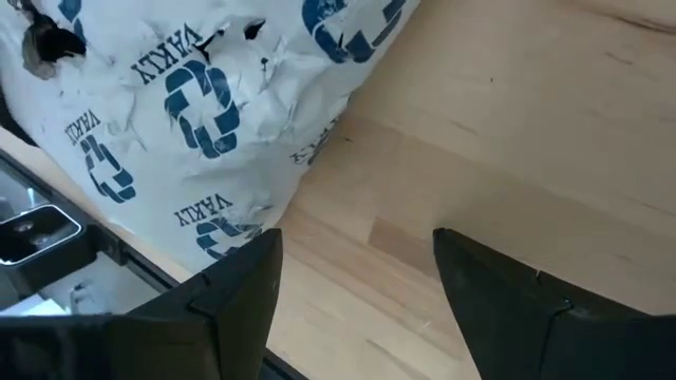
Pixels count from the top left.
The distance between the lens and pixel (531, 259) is 9 cm.
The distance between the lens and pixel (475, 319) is 8 cm.
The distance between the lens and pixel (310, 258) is 14 cm.
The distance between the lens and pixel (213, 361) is 6 cm.
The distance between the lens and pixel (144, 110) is 10 cm.
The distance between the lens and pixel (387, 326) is 13 cm.
